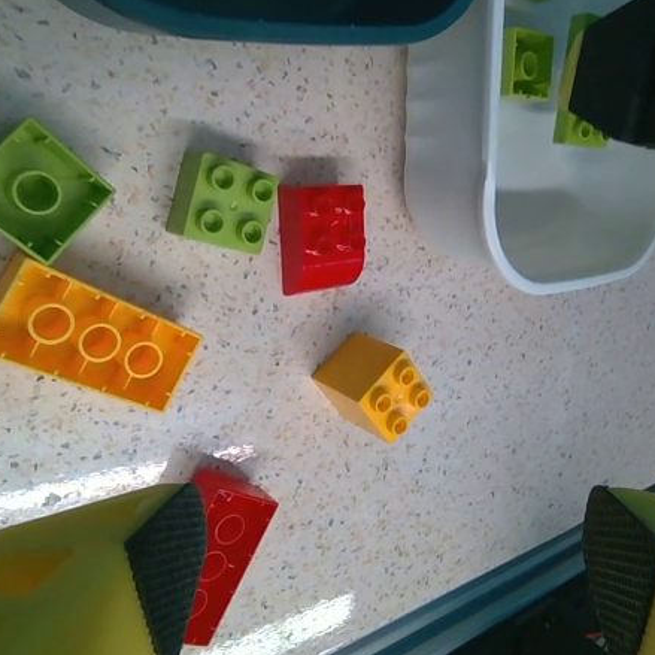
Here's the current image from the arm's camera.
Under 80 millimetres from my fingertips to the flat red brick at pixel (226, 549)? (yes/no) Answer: no
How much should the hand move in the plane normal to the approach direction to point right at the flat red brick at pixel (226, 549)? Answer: 69 millimetres to the left; 125 millimetres down
